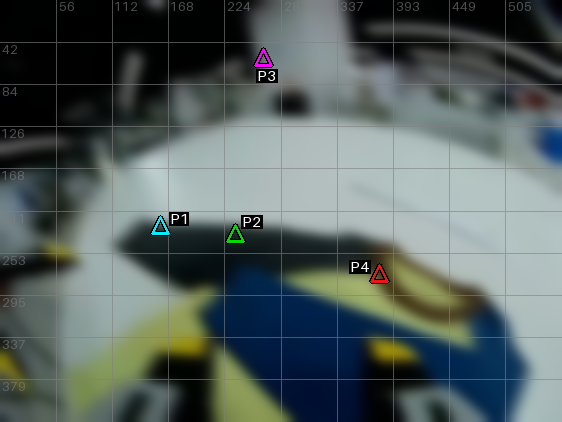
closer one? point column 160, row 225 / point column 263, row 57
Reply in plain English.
Looking at point column 160, row 225 and point column 263, row 57, what sits nearer the lens is point column 160, row 225.
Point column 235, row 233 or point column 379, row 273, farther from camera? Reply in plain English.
Seen from the camera, of point column 235, row 233 and point column 379, row 273 the further one is point column 235, row 233.
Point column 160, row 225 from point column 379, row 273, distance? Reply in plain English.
A straight line from point column 160, row 225 to point column 379, row 273 would be 37.9cm long.
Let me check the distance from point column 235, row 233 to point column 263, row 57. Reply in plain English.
Going straight from point column 235, row 233 to point column 263, row 57 covers 338.9cm.
